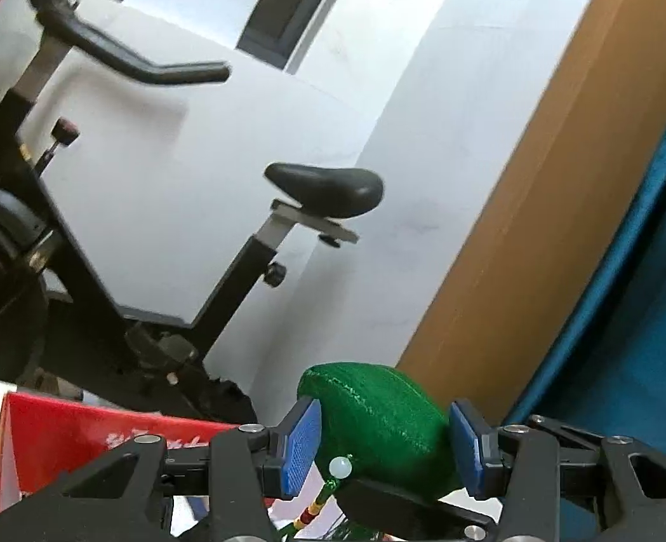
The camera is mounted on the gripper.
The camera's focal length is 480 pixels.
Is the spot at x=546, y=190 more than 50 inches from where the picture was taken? No
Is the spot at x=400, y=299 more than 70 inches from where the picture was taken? No
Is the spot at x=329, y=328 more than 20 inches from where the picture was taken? Yes
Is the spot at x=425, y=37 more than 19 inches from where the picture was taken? Yes
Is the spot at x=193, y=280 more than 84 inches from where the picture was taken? No
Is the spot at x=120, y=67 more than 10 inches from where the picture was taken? Yes
